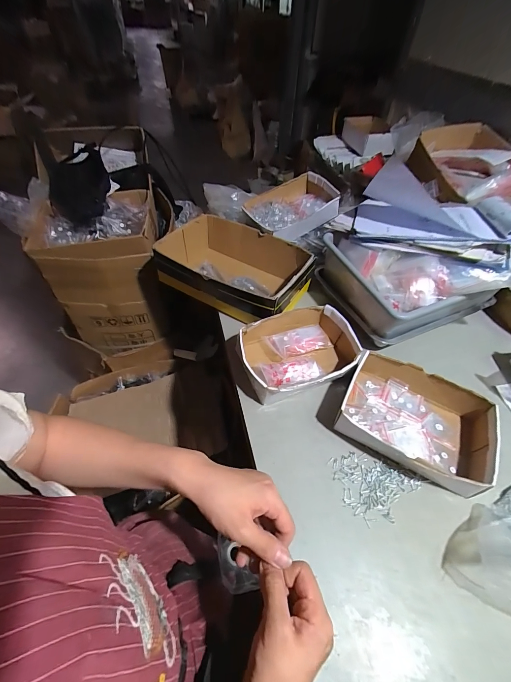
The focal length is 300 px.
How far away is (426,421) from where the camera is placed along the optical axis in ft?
1.832

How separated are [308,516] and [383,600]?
132 mm

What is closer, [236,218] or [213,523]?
[213,523]

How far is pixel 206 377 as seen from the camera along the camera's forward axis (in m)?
1.093

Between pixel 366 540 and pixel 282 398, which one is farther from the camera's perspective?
pixel 282 398

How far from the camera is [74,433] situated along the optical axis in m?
0.355

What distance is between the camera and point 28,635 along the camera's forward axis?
0.489 ft

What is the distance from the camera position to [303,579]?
296mm

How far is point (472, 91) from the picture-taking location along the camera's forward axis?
1.077 metres

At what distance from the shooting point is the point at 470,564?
419 mm

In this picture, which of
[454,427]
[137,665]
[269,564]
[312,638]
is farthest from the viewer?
[454,427]

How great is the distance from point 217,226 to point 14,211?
618 mm

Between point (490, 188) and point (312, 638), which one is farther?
point (490, 188)

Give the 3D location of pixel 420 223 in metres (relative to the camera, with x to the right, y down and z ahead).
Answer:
(0.373, -0.264, 0.667)

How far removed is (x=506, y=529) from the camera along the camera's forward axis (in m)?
0.450

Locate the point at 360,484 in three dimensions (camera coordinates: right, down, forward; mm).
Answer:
(172, 235, 485)

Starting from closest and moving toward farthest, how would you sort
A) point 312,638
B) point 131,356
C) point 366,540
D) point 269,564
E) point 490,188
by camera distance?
point 312,638 < point 269,564 < point 366,540 < point 490,188 < point 131,356

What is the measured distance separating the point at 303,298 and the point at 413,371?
342 mm

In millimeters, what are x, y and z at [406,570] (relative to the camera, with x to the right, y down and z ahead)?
(213, 325, 418)

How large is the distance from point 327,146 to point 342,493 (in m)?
1.637

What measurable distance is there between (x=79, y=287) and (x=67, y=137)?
54.6cm

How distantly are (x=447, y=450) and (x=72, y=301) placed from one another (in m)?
1.014

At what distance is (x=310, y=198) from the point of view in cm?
88.0
